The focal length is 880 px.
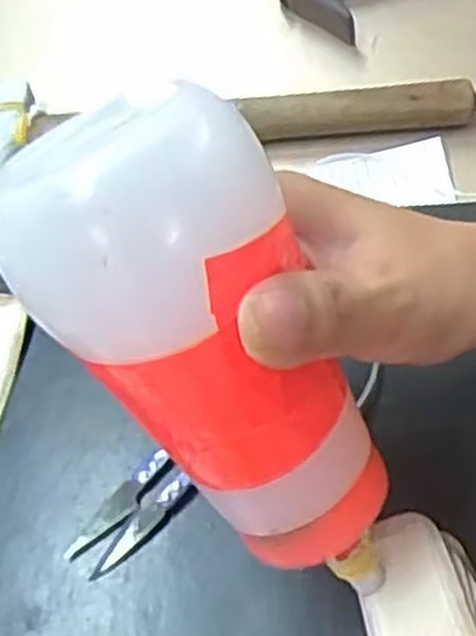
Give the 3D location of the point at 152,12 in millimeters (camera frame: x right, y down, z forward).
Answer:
(-54, -196, 563)

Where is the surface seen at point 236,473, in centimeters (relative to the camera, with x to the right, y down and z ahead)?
(0.0, 3.8, 22.3)

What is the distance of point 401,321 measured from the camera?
0.229 metres

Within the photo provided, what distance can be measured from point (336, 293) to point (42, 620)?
180 mm

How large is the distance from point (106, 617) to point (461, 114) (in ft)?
0.913

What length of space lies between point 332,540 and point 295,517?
1.3cm

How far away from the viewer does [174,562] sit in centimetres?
32.1

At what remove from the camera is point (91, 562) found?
326mm

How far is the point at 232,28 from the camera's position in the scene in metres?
0.547

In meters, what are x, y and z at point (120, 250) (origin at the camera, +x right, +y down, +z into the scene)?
(-0.025, -0.015, 0.199)

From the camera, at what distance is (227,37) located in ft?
1.793

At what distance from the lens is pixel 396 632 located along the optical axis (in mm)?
266

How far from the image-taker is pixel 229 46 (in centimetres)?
54.4

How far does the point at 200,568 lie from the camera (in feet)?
1.045

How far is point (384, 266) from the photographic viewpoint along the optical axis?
23.6 cm

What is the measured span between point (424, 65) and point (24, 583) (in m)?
0.321
